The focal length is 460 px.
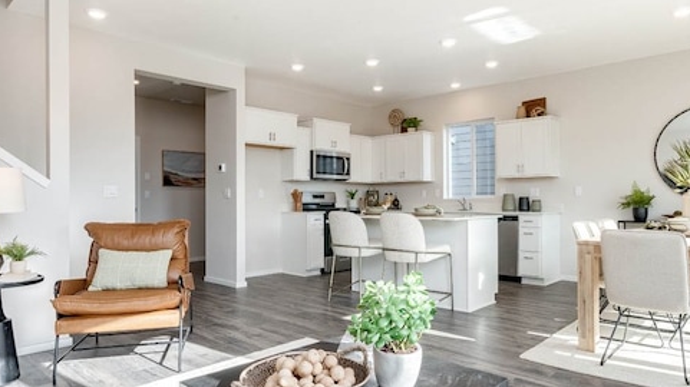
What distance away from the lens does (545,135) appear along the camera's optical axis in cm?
574

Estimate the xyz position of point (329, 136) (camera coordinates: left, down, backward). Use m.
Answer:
(0.22, -0.82, -6.83)

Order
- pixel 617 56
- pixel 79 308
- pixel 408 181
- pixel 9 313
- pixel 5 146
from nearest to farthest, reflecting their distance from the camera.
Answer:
pixel 79 308
pixel 9 313
pixel 5 146
pixel 617 56
pixel 408 181

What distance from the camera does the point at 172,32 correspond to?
463 centimetres

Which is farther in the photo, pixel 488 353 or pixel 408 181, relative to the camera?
pixel 408 181

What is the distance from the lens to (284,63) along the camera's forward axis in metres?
5.66

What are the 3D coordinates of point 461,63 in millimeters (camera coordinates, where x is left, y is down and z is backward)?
(-1399, -1550, -5517)

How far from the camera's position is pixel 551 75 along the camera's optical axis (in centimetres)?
590

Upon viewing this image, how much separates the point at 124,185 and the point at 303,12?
2456 mm

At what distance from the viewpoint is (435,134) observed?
7.17 meters

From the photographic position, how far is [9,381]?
2715 mm

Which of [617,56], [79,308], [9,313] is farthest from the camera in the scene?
[617,56]

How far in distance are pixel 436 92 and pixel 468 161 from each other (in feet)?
3.79

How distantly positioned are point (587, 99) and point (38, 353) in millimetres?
6037

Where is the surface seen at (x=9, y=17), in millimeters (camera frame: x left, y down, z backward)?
(2901, -1520, -4277)

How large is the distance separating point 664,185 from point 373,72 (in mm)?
3651

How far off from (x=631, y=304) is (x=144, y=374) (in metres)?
2.95

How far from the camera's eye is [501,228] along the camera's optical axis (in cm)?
591

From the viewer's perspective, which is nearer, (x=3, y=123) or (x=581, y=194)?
(x=3, y=123)

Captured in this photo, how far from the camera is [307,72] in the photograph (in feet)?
19.7

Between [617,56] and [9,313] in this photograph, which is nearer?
[9,313]

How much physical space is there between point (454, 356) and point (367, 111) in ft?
18.5

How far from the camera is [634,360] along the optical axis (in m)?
2.80
